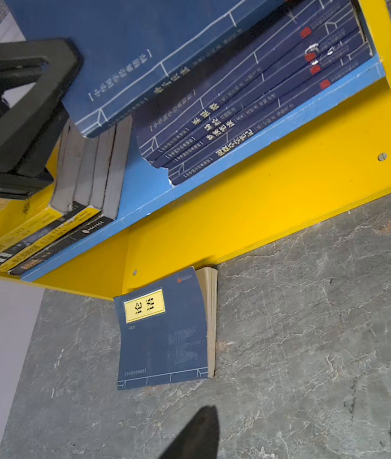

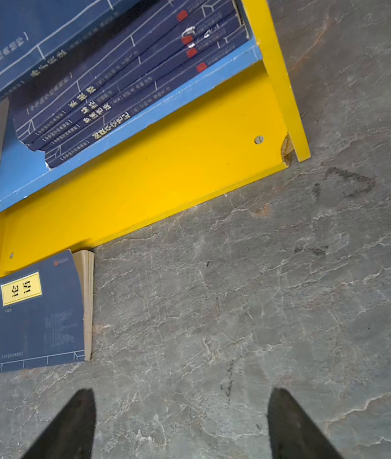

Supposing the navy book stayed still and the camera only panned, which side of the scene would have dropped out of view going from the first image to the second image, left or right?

Left

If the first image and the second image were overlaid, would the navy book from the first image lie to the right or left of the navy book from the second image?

Right

